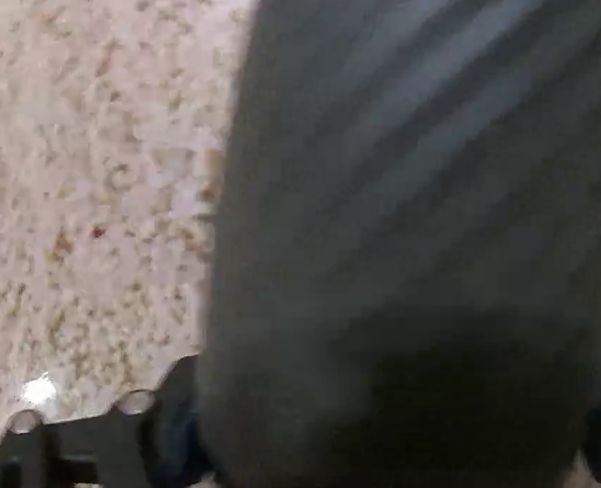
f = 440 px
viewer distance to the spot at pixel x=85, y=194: 156 mm
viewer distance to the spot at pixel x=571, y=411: 62 mm
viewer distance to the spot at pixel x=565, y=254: 56 mm
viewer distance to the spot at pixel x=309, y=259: 65 mm
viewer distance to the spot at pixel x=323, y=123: 62 mm
